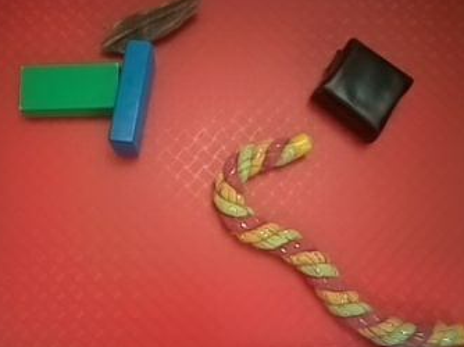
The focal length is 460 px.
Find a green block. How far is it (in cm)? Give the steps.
Position in the image: (68, 88)
Opposite edges: (70, 64), (70, 115)
Apparent size = 115 - 64 = 51 px
Real size: about 3.1 cm
Depth = focal length * real size / apparent size = 460 * 3.1 / 51 = 28.0 cm
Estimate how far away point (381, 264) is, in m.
0.277
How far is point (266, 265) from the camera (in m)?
0.275
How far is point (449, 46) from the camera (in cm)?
29.4
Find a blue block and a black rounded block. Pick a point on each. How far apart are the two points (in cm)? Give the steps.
Blue block: pixel (131, 97), depth: about 25.7 cm
Black rounded block: pixel (363, 88), depth: about 26.6 cm
Gap in the image plane: about 13.5 cm
Depth gap = 26.6 - 25.7 = 0.9 cm
Total distance = sqrt(gap in the image plane^2 + depth gap^2) = sqrt(13.5^2 + 0.9^2) = 13.5 cm
